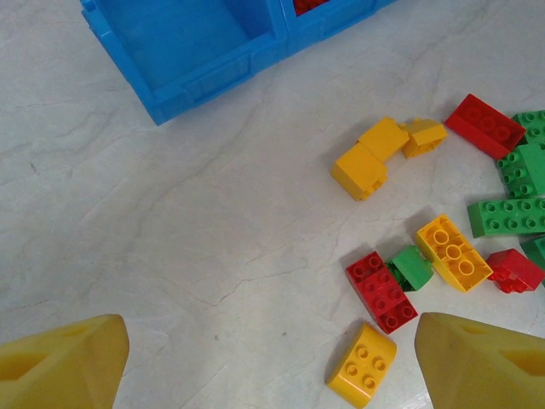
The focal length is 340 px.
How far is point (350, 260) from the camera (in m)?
0.312
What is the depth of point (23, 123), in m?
0.366
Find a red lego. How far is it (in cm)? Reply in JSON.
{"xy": [381, 290], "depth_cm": 28.5}
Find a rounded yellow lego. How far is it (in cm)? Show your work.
Pixel: (363, 374)
Edges: (344, 354), (382, 378)
Apparent size = sqrt((382 - 344)^2 + (378 - 354)^2) = 45 px
True size: about 3.4 cm
Depth = focal length * true size / apparent size = 340 * 3.4 / 45 = 25.7 cm
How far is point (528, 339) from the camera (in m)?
0.072
